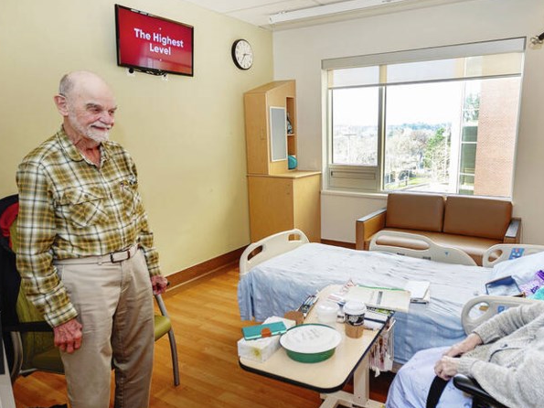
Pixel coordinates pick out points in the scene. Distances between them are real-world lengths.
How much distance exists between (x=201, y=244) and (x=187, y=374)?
5.67 ft

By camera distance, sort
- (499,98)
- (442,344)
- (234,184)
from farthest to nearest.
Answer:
(234,184)
(499,98)
(442,344)

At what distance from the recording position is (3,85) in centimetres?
261

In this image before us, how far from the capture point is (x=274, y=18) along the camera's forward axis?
4119 mm

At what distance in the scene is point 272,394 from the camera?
217 centimetres

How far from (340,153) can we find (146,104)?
224 centimetres

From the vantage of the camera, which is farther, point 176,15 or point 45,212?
point 176,15

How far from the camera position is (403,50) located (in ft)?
12.6

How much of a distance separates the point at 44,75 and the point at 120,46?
0.60 meters

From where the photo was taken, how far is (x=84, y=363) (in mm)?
1630

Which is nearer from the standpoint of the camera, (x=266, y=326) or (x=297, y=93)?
(x=266, y=326)

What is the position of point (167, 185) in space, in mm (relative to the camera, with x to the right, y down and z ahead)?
(-903, -163, 3645)

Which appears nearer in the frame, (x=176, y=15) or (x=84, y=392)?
(x=84, y=392)

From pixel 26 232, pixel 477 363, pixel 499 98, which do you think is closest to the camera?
pixel 477 363

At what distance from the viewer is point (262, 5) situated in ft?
12.4

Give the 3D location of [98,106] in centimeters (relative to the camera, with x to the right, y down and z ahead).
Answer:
(-65, -37, 160)

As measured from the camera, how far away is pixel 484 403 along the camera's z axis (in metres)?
1.12

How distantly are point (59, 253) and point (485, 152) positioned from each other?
3696 mm

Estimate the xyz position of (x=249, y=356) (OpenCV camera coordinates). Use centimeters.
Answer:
(-7, 53, 136)

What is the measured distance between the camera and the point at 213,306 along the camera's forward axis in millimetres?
3379

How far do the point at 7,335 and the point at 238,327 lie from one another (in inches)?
59.2

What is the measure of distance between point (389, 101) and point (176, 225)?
2613mm

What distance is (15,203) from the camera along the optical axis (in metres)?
2.18
